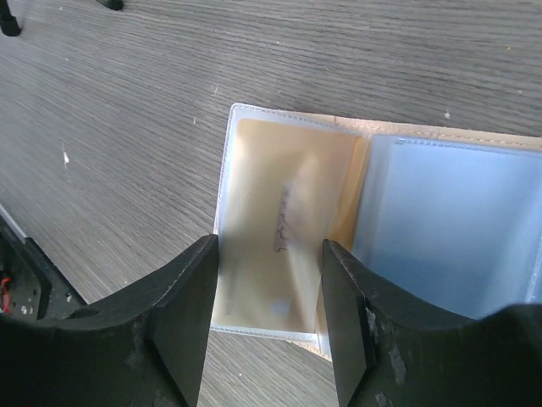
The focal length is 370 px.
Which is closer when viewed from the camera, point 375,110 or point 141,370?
point 141,370

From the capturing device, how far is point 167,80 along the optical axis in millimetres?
226

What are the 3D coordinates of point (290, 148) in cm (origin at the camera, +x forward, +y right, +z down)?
(14.2, 0.7, -2.1)

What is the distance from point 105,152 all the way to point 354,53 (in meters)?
0.201

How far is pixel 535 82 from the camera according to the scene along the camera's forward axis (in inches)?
4.51

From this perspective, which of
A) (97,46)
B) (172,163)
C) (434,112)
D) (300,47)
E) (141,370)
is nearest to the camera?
(141,370)

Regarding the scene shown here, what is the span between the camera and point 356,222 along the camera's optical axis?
144 millimetres

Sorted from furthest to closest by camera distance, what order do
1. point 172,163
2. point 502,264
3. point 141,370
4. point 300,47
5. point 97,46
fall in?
point 97,46
point 172,163
point 300,47
point 502,264
point 141,370

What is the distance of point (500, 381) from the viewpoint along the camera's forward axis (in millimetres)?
37

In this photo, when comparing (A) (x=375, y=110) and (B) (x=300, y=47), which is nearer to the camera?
(A) (x=375, y=110)

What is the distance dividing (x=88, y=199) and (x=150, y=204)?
3.27 inches

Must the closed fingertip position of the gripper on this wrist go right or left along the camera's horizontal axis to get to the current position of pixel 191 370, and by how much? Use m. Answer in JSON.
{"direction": "left", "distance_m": 0.021}

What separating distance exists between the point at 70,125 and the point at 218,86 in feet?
0.572

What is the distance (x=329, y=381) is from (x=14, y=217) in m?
0.383

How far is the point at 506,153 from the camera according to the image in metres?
0.115

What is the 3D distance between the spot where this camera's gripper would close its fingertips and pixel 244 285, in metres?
0.019

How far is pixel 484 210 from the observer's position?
0.116m

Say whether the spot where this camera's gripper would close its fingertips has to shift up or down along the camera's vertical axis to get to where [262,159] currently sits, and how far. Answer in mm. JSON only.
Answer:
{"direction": "up", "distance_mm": 34}

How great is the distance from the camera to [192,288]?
104mm

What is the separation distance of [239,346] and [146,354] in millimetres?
138

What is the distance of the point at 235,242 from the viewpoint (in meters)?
0.147

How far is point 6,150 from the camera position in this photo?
40.0 centimetres

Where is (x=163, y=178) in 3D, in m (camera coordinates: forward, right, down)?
(0.231, -0.067, -0.016)

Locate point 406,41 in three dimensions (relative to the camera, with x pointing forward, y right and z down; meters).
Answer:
(0.138, 0.051, -0.062)

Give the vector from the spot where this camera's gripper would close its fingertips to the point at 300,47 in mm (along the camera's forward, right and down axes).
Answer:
(18, 15, -89)

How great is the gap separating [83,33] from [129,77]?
0.258ft
